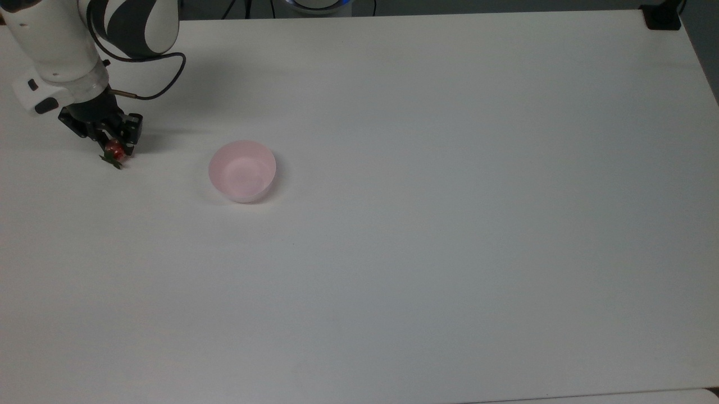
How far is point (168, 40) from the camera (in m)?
0.709
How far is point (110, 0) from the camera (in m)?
0.668
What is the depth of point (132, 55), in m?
0.703
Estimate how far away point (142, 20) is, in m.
0.668
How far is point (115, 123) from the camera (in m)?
0.846
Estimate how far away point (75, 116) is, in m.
0.799
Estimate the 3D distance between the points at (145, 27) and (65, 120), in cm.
29.4
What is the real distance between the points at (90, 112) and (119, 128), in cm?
8.9
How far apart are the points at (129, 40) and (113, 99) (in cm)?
17.2
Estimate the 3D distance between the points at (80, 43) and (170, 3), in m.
0.135
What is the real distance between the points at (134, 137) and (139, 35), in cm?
24.8
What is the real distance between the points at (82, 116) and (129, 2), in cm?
22.5
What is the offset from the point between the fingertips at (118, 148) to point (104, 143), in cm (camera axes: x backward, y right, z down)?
1.8, -1.8, -0.6
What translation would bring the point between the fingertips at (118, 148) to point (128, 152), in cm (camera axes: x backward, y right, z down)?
1.1, 2.4, 0.8
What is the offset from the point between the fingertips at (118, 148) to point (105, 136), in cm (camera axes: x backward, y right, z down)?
1.9, -1.6, -2.1
